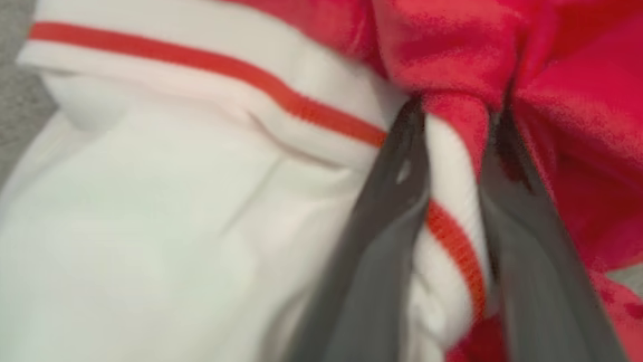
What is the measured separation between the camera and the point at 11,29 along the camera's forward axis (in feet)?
0.427

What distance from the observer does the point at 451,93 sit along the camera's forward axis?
0.094 meters

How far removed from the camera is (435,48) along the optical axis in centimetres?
9.4

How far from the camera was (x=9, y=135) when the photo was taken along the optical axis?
12.1cm

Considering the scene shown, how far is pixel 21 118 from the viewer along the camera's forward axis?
12.3cm

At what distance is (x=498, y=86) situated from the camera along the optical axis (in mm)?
96
